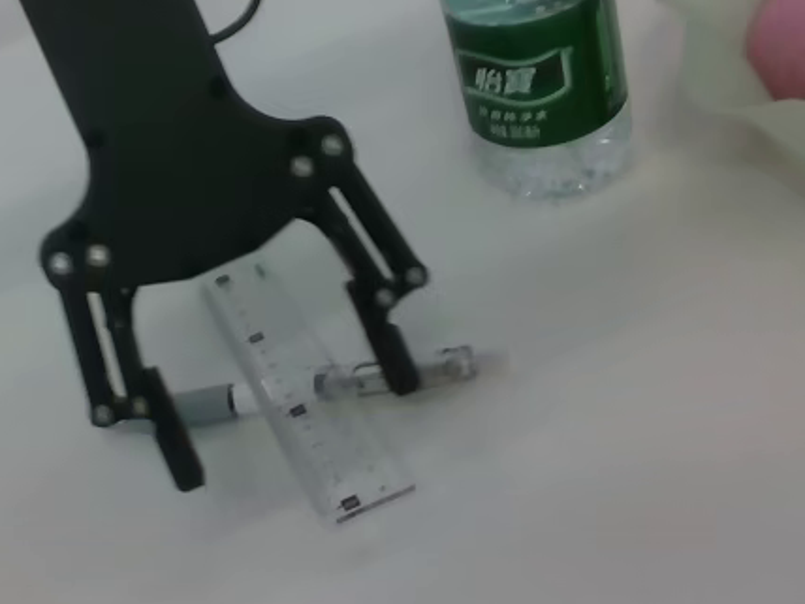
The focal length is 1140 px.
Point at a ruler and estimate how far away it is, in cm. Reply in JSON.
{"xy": [309, 422], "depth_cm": 38.7}
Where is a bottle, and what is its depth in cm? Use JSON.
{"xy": [529, 19], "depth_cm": 38.3}
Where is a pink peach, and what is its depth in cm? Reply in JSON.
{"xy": [802, 40], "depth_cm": 39.6}
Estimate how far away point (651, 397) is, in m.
0.353
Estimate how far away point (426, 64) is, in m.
0.544
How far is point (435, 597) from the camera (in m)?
0.323
